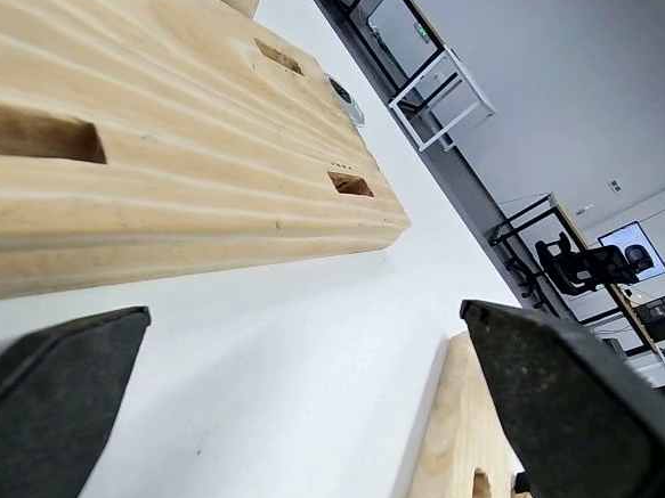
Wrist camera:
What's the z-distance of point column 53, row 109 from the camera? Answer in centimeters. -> roughly 7.6 centimeters
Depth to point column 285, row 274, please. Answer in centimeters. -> roughly 15.4 centimeters
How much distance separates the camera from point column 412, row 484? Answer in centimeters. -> roughly 13.7 centimeters
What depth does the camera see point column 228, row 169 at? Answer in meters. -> roughly 0.112 meters
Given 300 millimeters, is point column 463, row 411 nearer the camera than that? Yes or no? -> yes
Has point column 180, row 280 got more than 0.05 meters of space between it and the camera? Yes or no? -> yes
